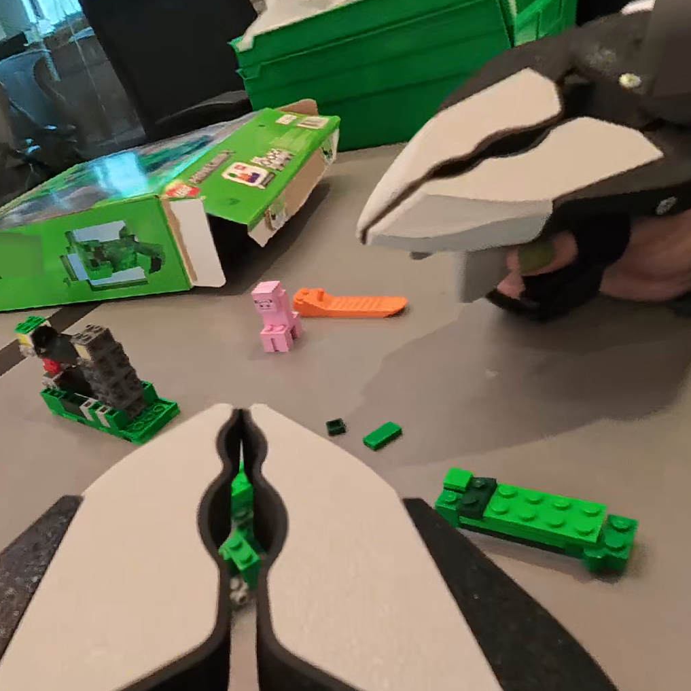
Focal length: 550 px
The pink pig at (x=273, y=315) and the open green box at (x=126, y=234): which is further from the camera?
The open green box
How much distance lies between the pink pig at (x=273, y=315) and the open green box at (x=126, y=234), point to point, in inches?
Roughly 6.8 in
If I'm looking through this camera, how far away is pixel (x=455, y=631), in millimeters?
Roughly 71 mm
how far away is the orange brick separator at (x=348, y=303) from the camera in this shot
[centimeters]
Roughly 35.4 cm
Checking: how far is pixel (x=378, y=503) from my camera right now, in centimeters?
Roughly 9.4 cm
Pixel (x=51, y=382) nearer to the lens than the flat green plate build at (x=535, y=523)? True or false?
False
